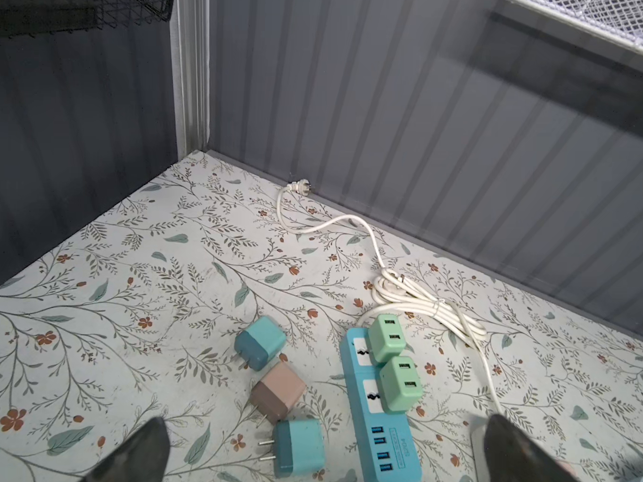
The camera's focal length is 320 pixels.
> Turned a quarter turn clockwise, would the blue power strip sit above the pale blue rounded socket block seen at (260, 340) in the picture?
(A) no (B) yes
A
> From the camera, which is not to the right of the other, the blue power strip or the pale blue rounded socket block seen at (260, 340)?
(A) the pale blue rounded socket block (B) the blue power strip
A
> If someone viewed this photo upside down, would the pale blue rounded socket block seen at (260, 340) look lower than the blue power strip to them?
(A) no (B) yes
B
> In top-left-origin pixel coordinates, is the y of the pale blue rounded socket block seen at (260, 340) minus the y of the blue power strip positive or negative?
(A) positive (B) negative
B
